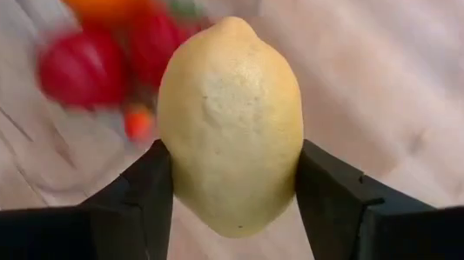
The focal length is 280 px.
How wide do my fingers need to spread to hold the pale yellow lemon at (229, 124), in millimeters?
47 millimeters.

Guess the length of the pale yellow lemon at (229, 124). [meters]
0.073 meters.

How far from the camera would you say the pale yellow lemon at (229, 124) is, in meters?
0.084 meters.

